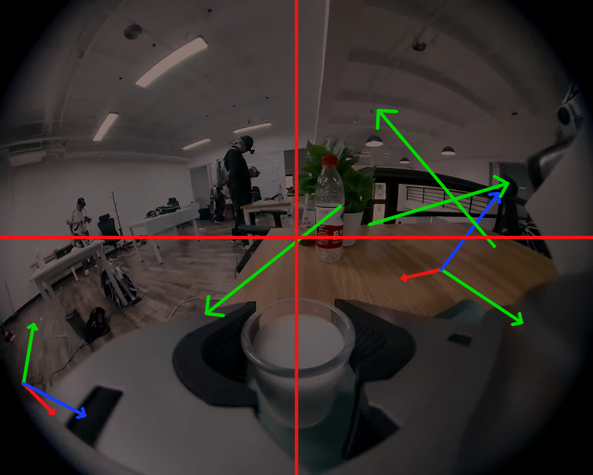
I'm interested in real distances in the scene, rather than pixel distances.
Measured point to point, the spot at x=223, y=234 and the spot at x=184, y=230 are 206cm apart.
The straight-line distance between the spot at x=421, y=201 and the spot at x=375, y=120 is 501cm.
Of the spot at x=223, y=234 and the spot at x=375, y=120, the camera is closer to the spot at x=223, y=234.
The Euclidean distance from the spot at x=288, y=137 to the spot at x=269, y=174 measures 160cm.
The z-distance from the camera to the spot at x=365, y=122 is 422cm.
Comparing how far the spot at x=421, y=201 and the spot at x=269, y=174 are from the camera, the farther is the spot at x=421, y=201.
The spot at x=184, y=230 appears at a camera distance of 398cm.
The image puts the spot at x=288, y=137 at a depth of 463cm.
